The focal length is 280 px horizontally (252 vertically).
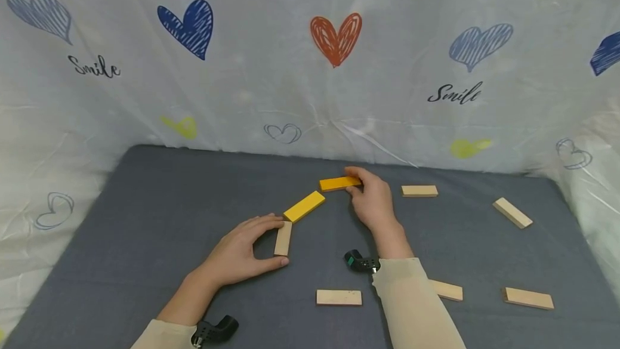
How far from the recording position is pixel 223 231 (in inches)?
21.58

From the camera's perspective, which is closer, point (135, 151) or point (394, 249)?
point (394, 249)

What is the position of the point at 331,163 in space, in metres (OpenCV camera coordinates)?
(0.053, -0.030, 0.690)

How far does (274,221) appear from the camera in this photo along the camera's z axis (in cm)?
52.3

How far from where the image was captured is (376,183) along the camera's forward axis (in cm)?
53.7

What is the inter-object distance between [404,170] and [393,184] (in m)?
0.064

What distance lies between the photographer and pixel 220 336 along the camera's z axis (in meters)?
0.419

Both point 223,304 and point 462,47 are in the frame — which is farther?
point 223,304

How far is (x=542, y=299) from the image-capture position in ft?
1.539

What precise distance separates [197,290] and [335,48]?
0.450 metres

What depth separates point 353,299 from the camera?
1.509ft

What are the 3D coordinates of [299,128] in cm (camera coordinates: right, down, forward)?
(-2.2, -10.4, 59.0)

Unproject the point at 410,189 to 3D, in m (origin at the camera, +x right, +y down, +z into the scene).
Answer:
(0.214, 0.037, 0.604)

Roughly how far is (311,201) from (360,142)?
17.7cm

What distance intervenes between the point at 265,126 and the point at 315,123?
10.9 cm

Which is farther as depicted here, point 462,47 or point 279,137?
point 279,137

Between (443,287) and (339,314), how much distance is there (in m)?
0.185

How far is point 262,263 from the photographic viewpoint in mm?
464

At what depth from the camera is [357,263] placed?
0.496 m

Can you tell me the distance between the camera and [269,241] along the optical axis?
52.7cm

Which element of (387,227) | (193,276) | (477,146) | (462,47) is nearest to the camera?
(462,47)

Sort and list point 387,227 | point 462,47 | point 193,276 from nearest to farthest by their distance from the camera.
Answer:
1. point 462,47
2. point 193,276
3. point 387,227

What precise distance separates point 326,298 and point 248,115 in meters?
0.402
